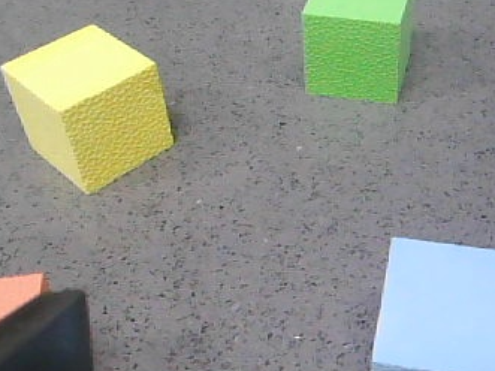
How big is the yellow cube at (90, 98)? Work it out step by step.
Real size ≈ 8.6 cm
Opposite edges: (63, 37), (125, 174)
Size in pixels = √((125 - 63)² + (174 - 37)²) = 150 px
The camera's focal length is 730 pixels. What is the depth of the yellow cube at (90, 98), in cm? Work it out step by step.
Distance from the camera = focal length × real size / size in pixels = 730 × 8.6 / 150 = 41.9 cm
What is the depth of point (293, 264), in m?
0.376
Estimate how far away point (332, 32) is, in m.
0.446
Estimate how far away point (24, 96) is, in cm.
40.3
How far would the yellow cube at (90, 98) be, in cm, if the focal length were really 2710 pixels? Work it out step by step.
Distance from the camera = focal length × real size / size in pixels = 2710 × 8.6 / 150 = 155.4 cm
